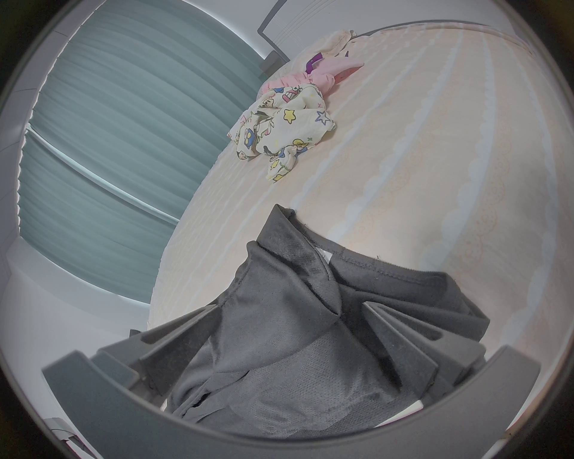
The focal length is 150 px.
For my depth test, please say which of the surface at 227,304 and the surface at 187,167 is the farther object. the surface at 187,167
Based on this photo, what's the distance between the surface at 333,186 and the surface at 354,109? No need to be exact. 6 in
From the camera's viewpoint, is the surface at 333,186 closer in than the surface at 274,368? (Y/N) N
